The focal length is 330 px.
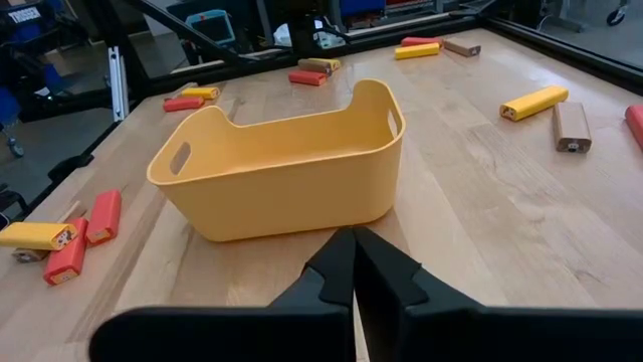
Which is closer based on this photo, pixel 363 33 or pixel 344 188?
pixel 344 188

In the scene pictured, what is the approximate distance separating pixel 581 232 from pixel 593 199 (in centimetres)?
4.1

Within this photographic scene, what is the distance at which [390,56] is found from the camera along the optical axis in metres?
0.61

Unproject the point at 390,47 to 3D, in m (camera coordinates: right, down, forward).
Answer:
(0.136, -0.271, 0.652)

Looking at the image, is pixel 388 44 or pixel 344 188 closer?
pixel 344 188

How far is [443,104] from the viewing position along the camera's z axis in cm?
41.9

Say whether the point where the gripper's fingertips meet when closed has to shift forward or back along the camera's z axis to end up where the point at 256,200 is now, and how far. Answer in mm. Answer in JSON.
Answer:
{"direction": "forward", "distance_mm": 132}

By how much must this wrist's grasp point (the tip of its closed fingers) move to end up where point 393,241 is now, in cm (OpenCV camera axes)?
(4.4, 2.7, 14.1)

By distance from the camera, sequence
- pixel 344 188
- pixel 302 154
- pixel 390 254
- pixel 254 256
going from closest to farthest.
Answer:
1. pixel 390 254
2. pixel 344 188
3. pixel 254 256
4. pixel 302 154

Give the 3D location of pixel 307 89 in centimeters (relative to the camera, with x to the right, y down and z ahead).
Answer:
(-2.6, -15.6, 54.9)

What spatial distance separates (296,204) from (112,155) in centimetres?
38.0

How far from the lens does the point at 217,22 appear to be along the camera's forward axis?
7.747 feet

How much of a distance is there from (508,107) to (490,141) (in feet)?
0.18

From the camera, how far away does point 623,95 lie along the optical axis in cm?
35.8

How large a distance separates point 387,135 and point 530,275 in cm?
17.2

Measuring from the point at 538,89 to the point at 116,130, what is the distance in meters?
0.65

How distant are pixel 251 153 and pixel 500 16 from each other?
60.0 cm

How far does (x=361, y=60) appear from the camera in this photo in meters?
0.62

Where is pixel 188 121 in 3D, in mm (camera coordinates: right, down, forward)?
(-134, -61, 321)

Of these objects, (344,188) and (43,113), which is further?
(43,113)

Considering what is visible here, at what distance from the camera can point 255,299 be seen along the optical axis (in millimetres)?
232

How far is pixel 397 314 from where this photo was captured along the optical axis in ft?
0.20

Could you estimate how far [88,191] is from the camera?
40.5 centimetres

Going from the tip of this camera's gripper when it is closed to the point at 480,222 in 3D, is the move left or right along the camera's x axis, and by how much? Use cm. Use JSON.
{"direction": "right", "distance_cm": 11.1}

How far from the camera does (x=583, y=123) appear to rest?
12.02 inches

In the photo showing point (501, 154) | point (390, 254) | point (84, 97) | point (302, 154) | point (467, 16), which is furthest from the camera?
point (84, 97)

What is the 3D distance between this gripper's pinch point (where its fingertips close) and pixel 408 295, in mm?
48
